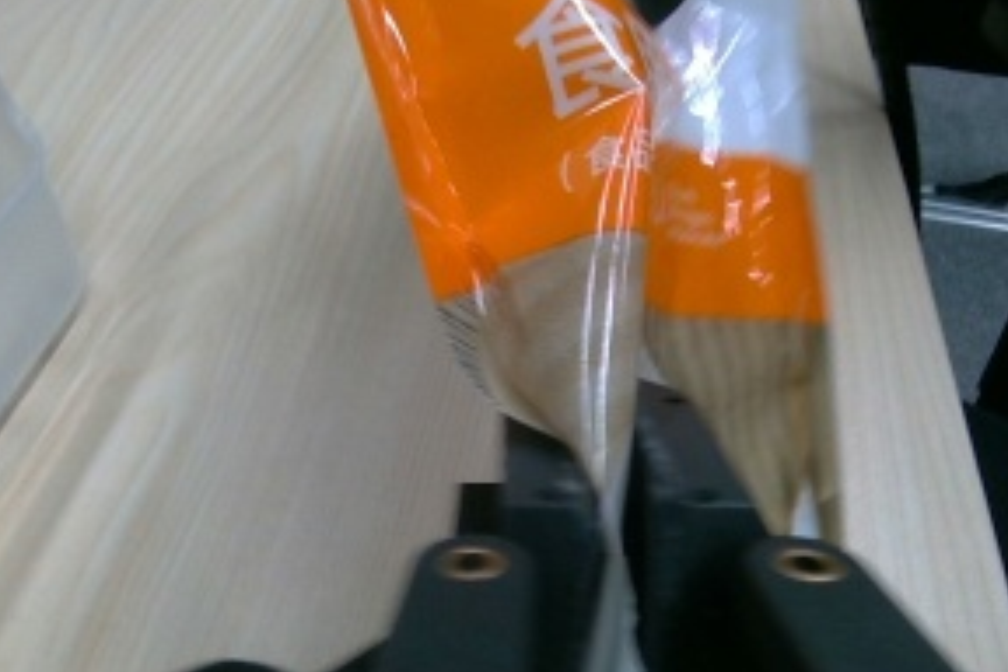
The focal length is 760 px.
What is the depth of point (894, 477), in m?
0.21
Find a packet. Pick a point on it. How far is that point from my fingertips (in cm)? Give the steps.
Where the fingertips would meet: pixel (593, 439), depth ≈ 11.2 cm
Packet: pixel (502, 54), depth ≈ 10.8 cm
Forward = object depth - fingertip depth = 10.8 - 11.2 = -0.4 cm
Right of the fingertips ≈ -1.3 cm
Down from the fingertips ≈ -5.5 cm
Total distance = √(forward² + right² + down²) = √((-0.4)² + (-1.3)² + (-5.5)²) = 5.7 cm
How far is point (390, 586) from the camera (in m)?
0.18
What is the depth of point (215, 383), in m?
0.22
